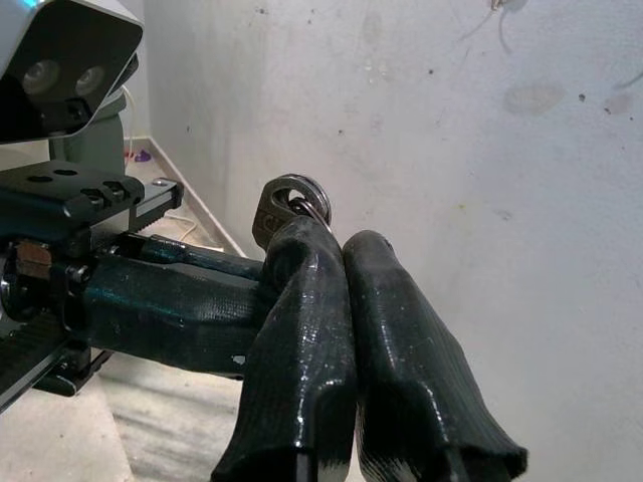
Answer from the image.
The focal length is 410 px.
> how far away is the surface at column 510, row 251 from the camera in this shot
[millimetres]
614mm
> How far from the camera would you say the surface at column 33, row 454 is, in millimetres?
831mm
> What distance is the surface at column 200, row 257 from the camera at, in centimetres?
12.1cm
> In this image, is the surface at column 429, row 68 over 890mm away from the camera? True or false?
false
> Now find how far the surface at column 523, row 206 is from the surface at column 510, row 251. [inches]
2.8in
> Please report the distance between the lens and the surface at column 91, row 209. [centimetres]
10.7cm
